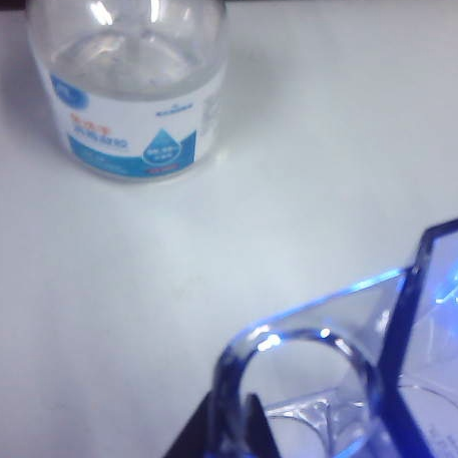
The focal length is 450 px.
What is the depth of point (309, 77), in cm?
30.7
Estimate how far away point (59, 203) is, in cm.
22.8
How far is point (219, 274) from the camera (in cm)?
22.7
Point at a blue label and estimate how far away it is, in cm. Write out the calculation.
Position in the image: (72, 96)
Opposite edges: (53, 86), (87, 105)
Size in the image = sqrt((87 - 53)^2 + (105 - 86)^2) = 39 px
True size: about 1.7 cm
Distance from the camera = focal length * true size / size in the image = 450 * 1.7 / 39 = 19.6 cm
